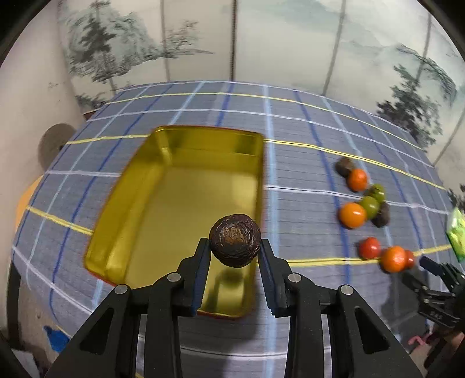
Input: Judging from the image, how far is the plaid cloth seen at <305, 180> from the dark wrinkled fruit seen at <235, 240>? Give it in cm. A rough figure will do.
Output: 20 centimetres
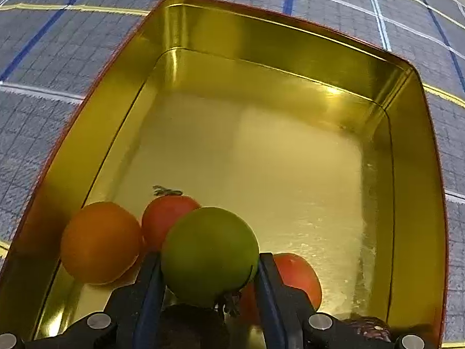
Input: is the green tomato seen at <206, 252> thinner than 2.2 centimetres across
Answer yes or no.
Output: no
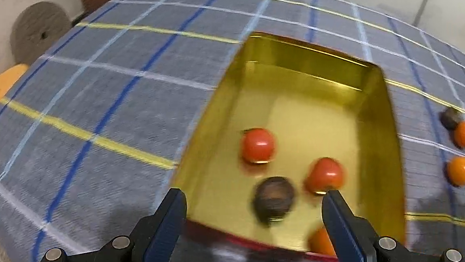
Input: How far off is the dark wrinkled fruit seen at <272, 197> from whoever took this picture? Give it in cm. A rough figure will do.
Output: 18 centimetres
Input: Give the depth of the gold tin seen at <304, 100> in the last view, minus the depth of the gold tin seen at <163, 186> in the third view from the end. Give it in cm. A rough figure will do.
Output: 4 centimetres
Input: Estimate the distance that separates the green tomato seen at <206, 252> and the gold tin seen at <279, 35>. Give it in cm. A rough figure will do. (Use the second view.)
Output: 15 centimetres
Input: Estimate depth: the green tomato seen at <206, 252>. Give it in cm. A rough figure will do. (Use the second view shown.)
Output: 10 centimetres
